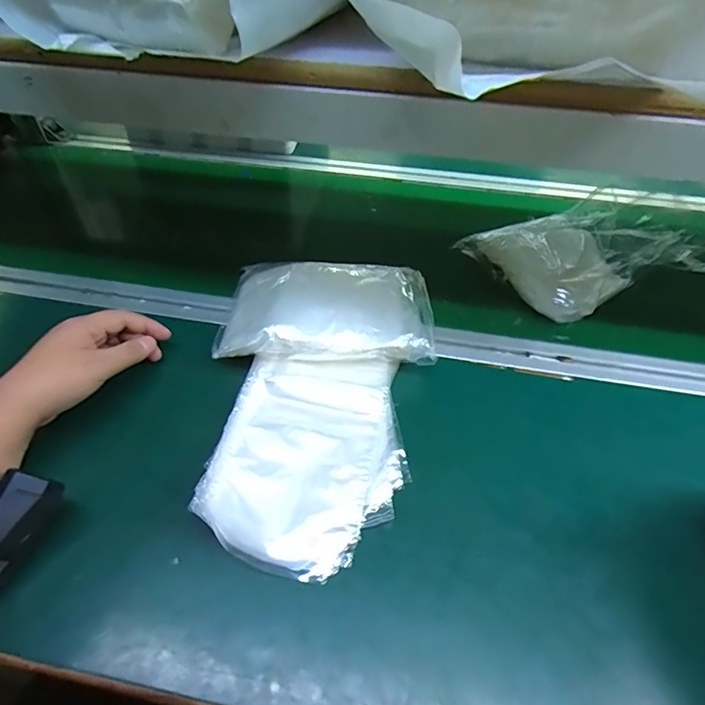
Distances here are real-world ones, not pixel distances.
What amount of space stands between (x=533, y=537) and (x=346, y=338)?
0.219 metres

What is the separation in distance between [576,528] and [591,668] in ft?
0.281

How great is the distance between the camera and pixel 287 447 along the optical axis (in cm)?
36.5

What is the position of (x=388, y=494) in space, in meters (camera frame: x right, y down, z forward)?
(0.027, 0.106, 0.346)

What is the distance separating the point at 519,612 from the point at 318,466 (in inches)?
6.66

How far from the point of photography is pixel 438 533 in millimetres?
332

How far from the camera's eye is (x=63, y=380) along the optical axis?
35.5 cm

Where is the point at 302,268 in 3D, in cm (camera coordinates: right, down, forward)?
(-5.0, -8.4, 46.1)

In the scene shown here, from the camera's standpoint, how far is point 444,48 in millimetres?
247

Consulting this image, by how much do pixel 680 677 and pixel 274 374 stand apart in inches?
13.94

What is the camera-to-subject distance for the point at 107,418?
0.391m

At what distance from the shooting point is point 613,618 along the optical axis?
30.7 cm

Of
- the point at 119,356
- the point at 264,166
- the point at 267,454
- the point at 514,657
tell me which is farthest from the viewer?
the point at 264,166

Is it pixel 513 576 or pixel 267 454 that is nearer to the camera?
pixel 513 576

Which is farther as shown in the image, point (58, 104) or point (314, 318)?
point (58, 104)

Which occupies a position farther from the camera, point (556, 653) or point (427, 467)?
point (427, 467)

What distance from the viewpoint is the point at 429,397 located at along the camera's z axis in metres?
0.415

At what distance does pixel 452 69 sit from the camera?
25.4cm

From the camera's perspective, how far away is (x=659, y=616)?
30.7 cm

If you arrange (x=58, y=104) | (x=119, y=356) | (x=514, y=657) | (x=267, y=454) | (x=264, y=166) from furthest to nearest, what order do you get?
(x=264, y=166), (x=58, y=104), (x=119, y=356), (x=267, y=454), (x=514, y=657)

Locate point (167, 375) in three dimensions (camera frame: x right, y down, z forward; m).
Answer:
(-0.176, 0.022, 0.439)

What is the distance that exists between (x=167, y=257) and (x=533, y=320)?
0.569m

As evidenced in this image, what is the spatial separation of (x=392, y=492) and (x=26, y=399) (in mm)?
283
